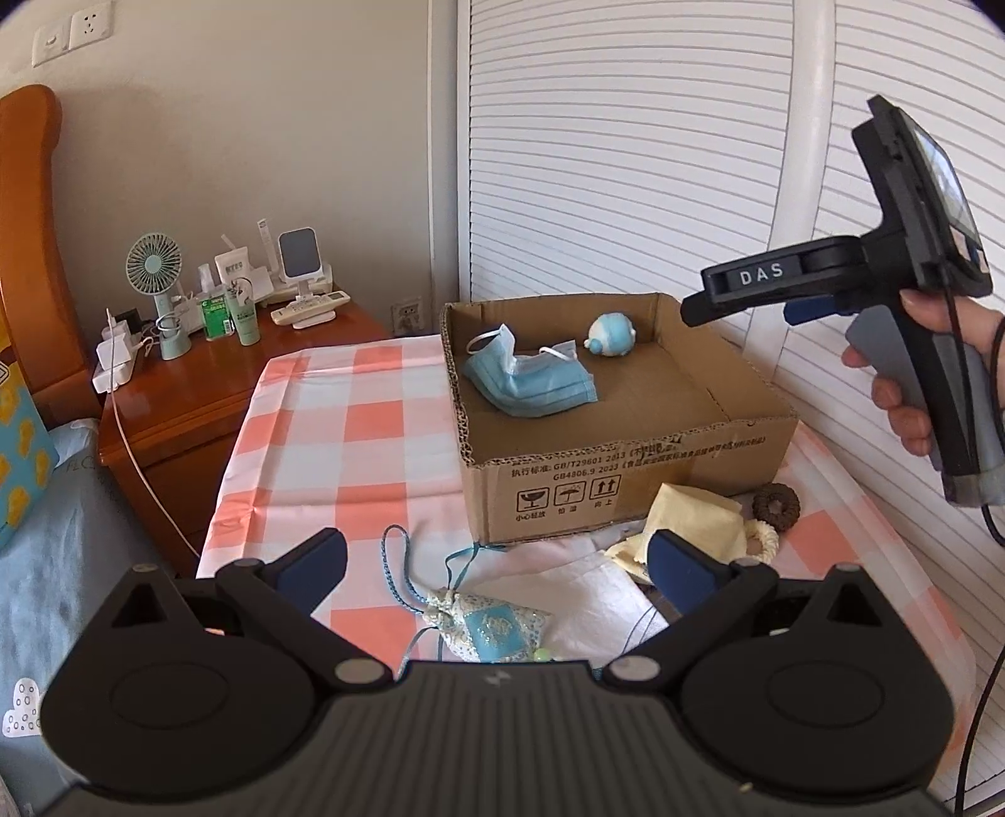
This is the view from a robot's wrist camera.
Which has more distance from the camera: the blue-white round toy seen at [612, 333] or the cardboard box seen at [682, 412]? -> The blue-white round toy.
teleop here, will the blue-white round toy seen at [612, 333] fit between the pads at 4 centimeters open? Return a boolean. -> False
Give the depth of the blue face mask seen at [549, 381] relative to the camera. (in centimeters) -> 39 centimeters.
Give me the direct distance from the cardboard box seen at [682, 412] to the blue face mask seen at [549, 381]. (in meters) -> 0.13 meters.
